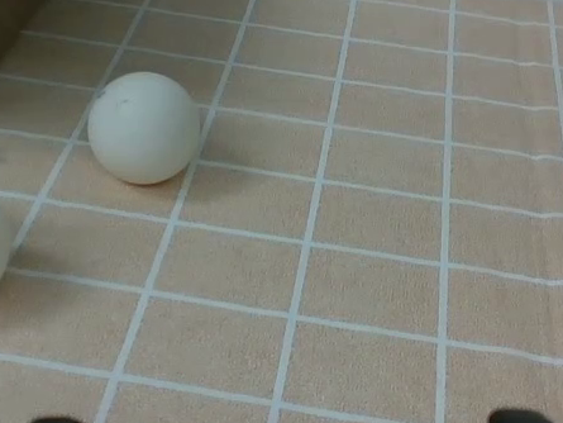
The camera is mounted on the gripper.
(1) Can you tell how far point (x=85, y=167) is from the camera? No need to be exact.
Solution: 42 centimetres, roughly.
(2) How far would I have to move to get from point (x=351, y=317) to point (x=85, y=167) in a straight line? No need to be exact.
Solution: They're about 12 centimetres apart.
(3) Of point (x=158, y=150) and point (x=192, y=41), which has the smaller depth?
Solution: Should be point (x=158, y=150).
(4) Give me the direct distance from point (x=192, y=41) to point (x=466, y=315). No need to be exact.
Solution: Roughly 20 centimetres.
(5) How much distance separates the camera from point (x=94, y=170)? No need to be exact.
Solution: Estimated at 42 centimetres.
